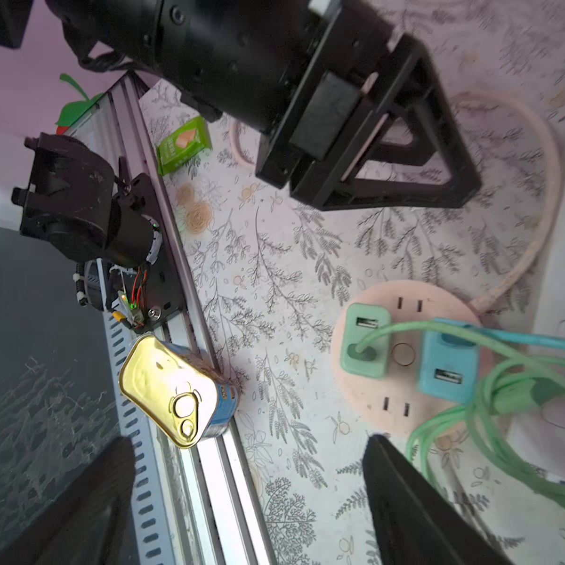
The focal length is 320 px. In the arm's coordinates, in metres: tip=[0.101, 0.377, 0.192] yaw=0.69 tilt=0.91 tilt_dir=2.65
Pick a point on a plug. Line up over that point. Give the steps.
Plug: pixel (368, 316)
Spot straight below the gripper: (345, 420)
Offset right in the image: about 0.031 m
Offset up in the image: about 0.064 m
Image right, in the arm's axes = (cos(yaw), sin(yaw)) = (cos(0.69), sin(0.69)) = (0.771, 0.637)
Image up, in the arm's axes = (-sin(yaw), cos(yaw)) = (-0.637, 0.771)
Move = offset right * image right + offset up * image up = 0.031 * (0.771, 0.637) + 0.064 * (-0.637, 0.771) = (-0.017, 0.069) m
Target = tip + move = (0.101, 0.377) + (-0.017, 0.069) = (0.084, 0.446) m
Length of the move = sqrt((-0.017)^2 + 0.069^2) = 0.071 m
Lined up before moving (within 0.02 m)? 0.071 >= 0.02, so no
